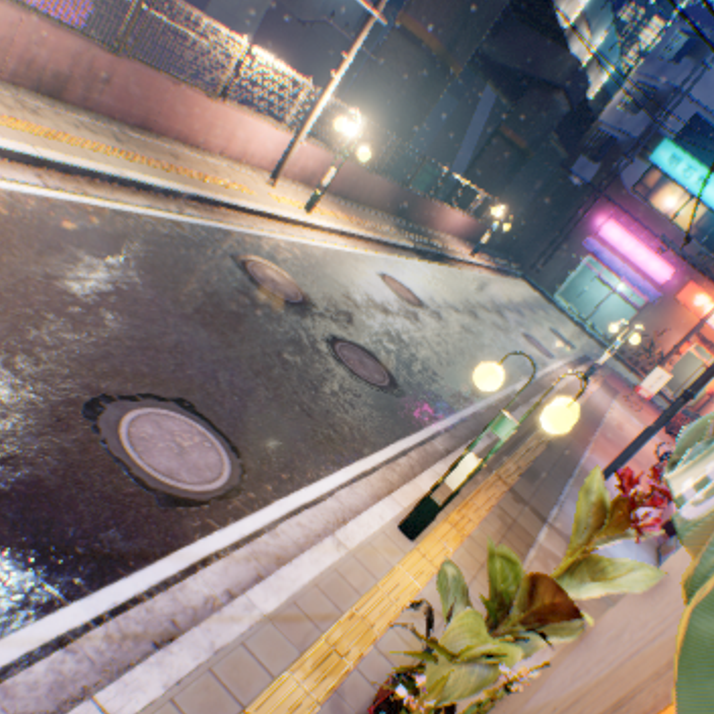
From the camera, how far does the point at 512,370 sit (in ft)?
55.2

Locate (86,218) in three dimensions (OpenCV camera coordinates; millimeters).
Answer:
(-3413, -1704, 8705)

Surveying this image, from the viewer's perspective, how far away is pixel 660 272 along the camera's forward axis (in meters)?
34.8

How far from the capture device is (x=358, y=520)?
628 centimetres

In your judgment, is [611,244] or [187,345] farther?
[611,244]

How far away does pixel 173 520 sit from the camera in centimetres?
513

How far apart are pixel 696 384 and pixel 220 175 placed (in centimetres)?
1004

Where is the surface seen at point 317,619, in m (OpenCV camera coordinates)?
(-0.30, 2.03, 4.82)

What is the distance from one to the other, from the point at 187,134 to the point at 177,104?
2.51 feet

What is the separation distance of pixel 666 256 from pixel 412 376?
94.8 ft

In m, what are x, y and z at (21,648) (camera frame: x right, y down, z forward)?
(-1.88, 1.65, 3.61)

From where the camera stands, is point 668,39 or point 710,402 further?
point 668,39

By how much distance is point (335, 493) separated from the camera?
269 inches

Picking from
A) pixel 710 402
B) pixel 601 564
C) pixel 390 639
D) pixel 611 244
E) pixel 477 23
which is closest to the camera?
pixel 601 564

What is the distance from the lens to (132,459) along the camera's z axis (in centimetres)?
544

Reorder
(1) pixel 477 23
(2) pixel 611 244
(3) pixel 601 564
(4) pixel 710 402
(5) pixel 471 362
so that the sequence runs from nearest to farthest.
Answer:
(3) pixel 601 564 < (5) pixel 471 362 < (1) pixel 477 23 < (4) pixel 710 402 < (2) pixel 611 244

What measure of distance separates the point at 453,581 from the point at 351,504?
260 centimetres

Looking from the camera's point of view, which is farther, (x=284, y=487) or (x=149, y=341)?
(x=149, y=341)

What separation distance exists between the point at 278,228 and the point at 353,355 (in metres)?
4.48

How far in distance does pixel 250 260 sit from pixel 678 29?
34.7m

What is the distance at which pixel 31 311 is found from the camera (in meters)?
6.33

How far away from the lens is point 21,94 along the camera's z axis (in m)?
10.2

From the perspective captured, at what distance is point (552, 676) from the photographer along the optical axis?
4005 millimetres
